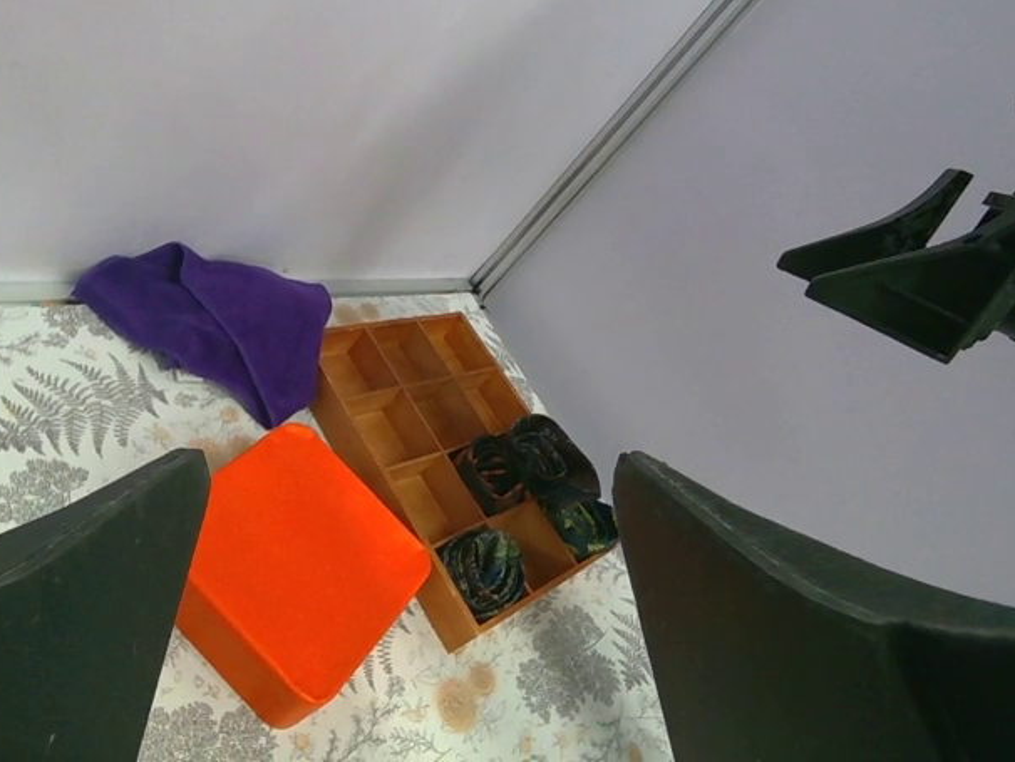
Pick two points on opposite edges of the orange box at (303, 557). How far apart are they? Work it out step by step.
True size ≈ 19.0 cm
Edge pixels: (202, 654), (372, 492)
Size in pixels = sqrt((372 - 202)^2 + (654 - 492)^2) = 235 px
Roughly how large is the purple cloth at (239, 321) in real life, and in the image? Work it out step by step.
True size ≈ 21.3 cm
Edge pixels: (136, 256), (317, 371)
Size in pixels = sqrt((317 - 136)^2 + (371 - 256)^2) = 214 px
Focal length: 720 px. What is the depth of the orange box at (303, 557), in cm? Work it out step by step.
Distance = focal length * true size / size in pixels = 720 * 19.0 / 235 = 58.2 cm
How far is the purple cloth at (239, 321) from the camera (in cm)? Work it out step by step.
Distance = focal length * true size / size in pixels = 720 * 21.3 / 214 = 71.7 cm
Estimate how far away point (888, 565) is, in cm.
78.4
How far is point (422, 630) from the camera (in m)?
0.665
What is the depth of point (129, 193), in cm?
64.4
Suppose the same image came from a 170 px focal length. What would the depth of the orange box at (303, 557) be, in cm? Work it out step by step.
Distance = focal length * true size / size in pixels = 170 * 19.0 / 235 = 13.7 cm
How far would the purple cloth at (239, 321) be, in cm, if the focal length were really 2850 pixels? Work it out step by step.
Distance = focal length * true size / size in pixels = 2850 * 21.3 / 214 = 283.7 cm
